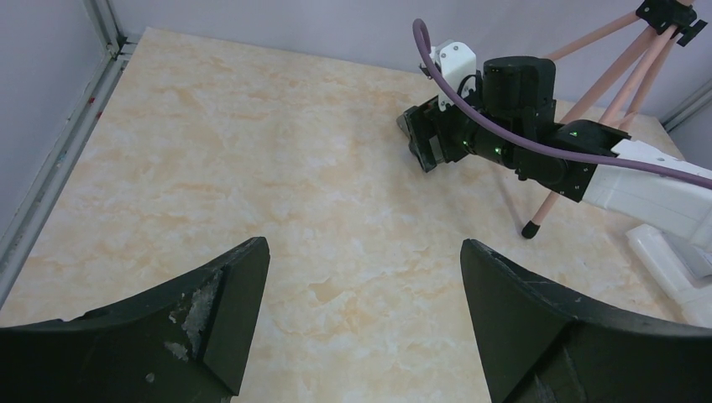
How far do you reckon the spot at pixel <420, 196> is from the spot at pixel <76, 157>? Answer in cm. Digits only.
48.5

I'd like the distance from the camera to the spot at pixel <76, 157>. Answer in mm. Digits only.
488

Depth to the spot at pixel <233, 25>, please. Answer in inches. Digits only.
25.1

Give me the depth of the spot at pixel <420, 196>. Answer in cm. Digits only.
55.6

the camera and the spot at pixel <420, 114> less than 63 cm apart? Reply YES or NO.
YES

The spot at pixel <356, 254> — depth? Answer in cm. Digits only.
47.7

